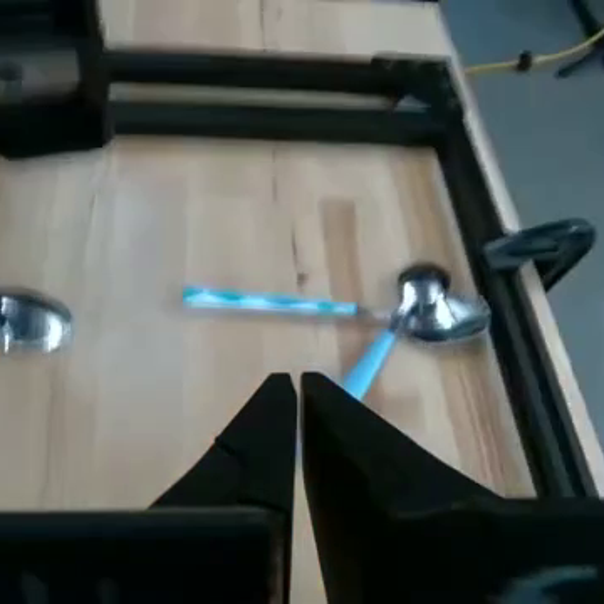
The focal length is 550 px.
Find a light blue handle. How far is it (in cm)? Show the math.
Location: (208, 299)
Endpoints: (183, 296), (358, 310)
Size in pixels = sqrt((358 - 183)**2 + (310 - 296)**2) = 176 px
Actual size ~ 10.4 cm
Depth = focal length * actual size / size in pixels = 550 * 10.4 / 176 = 32.5 cm
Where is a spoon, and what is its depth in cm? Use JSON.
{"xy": [14, 316], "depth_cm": 29.8}
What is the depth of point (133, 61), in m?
0.397
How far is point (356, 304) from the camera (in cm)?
32.9
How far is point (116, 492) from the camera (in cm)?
26.4
